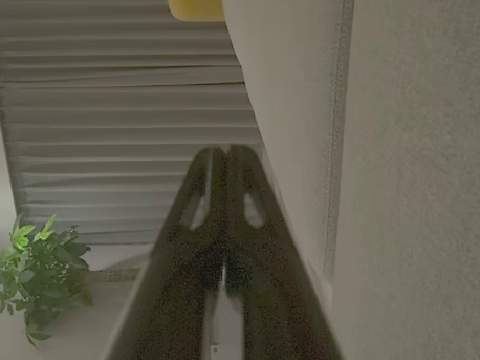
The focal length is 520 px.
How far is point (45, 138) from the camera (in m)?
4.062
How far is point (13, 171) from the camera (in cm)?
414.4
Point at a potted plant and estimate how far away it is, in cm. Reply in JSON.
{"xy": [40, 265], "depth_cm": 355.1}
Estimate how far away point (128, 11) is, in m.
3.754
